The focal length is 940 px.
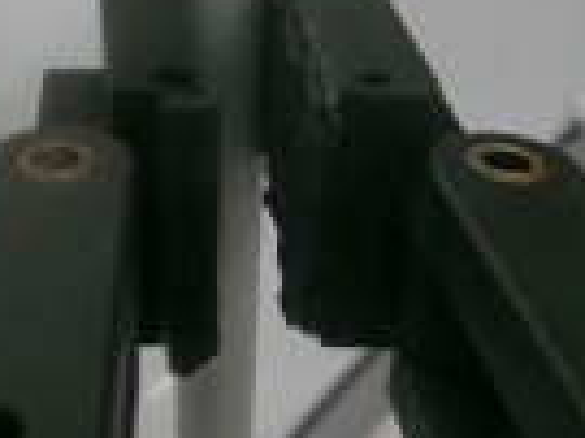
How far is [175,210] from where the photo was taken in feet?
0.28

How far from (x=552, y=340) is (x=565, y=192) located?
0.02 m

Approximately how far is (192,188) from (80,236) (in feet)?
0.06

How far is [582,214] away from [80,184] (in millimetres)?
39

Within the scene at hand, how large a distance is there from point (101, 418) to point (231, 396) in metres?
0.07

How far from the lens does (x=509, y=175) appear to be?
80 mm

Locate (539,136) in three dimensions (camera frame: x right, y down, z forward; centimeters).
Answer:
(6.9, -2.4, 27.7)

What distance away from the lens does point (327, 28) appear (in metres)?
0.09

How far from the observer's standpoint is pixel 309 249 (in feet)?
0.30

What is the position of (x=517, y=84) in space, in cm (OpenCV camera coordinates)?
(6.3, -3.8, 27.4)

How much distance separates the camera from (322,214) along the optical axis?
87 millimetres

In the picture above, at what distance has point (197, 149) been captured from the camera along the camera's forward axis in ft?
0.27

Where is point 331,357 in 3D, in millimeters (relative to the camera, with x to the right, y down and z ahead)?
(8, 31, 224)

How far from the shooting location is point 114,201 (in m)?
0.07

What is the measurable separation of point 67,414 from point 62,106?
45mm

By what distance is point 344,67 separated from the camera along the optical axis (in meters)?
0.09

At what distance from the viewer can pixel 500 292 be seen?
0.07 meters
